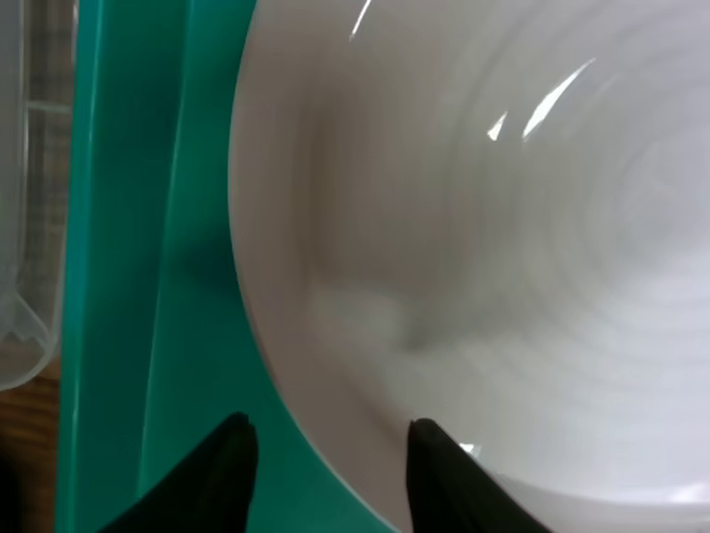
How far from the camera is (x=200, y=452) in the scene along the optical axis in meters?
0.075

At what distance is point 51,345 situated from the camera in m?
0.116

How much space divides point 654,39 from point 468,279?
0.193 ft

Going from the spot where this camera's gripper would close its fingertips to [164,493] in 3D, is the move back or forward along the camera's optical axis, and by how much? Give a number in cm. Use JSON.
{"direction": "back", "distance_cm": 3.4}

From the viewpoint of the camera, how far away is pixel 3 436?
0.136 m

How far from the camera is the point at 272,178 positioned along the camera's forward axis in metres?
0.096

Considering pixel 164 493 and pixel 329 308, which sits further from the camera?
pixel 329 308

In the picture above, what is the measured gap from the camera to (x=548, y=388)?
11.3 centimetres

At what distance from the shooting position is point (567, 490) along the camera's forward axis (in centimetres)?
11.9

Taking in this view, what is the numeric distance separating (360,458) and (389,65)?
83mm

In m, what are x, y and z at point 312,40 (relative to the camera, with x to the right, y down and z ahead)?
(-0.008, -0.043, 0.091)

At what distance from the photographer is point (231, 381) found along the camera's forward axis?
0.124 metres

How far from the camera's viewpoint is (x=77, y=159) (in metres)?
0.098

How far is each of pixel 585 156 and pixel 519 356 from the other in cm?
4.5

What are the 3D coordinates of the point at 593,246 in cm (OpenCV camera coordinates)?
(5.1, -0.4, 10.5)

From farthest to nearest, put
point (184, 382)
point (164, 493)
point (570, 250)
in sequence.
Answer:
1. point (184, 382)
2. point (570, 250)
3. point (164, 493)

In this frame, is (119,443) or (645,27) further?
(119,443)

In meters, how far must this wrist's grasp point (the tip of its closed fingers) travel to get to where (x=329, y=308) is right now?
0.028

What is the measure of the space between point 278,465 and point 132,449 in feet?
0.134

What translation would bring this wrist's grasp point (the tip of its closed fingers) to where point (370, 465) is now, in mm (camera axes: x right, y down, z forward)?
(9, 11, 13)

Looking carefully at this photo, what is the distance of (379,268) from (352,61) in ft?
0.140

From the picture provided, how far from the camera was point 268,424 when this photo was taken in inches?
5.01

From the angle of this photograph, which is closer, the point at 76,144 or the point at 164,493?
the point at 164,493

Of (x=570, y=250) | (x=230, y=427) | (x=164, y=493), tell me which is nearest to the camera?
(x=164, y=493)

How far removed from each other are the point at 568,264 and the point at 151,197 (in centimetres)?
9.4

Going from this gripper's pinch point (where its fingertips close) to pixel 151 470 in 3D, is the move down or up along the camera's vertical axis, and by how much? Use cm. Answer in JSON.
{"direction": "down", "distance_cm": 2.4}

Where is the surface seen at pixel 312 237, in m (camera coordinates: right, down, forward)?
(-0.009, -0.006, 0.103)
